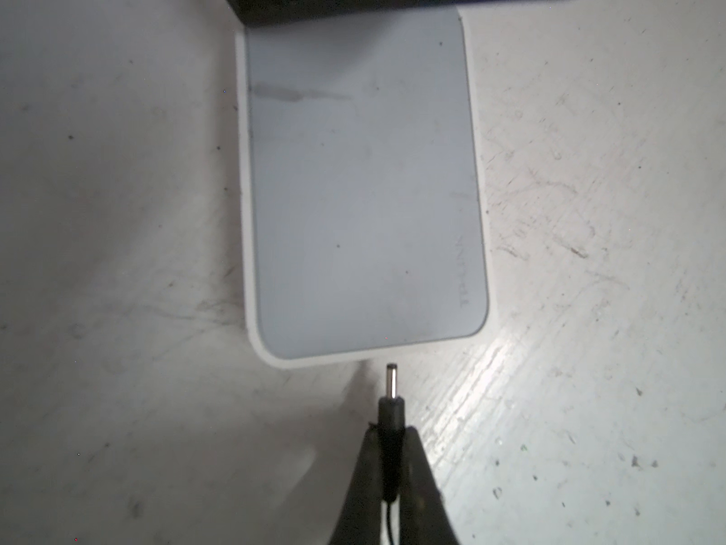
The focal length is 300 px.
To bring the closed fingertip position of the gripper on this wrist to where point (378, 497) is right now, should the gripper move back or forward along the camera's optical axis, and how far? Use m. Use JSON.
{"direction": "back", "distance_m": 0.026}

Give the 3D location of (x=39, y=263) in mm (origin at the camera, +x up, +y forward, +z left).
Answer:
(3, 95, 91)

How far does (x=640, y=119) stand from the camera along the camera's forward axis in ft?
0.41

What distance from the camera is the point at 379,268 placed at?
3.51 inches

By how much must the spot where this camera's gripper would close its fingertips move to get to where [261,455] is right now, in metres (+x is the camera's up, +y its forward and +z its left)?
(-0.004, 0.004, 0.039)

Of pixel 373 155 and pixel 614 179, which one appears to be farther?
pixel 614 179

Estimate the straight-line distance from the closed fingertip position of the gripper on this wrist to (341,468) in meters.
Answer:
0.02

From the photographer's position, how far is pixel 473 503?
0.344 feet

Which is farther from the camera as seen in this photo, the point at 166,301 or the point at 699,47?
the point at 699,47

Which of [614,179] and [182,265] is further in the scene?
[614,179]

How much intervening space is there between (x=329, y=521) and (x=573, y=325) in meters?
0.11

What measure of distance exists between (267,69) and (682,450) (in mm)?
203

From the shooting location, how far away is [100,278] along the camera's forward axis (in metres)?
0.10

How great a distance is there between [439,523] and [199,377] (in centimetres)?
7.6

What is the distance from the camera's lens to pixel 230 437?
3.85 inches

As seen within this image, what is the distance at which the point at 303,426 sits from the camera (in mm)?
100

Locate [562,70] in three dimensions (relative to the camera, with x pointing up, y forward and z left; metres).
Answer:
(0.080, 0.120, -0.084)

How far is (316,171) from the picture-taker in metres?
0.09

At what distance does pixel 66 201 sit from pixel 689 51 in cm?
25.8

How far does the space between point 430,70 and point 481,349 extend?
0.09 metres

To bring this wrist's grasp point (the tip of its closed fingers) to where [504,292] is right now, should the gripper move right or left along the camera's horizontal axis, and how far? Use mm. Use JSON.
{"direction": "right", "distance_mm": 46}

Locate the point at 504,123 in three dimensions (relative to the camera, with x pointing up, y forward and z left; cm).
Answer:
(5.5, 11.5, -5.6)

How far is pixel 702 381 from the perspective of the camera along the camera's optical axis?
0.393 ft

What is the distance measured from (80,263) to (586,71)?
7.73 inches

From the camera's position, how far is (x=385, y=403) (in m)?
0.09
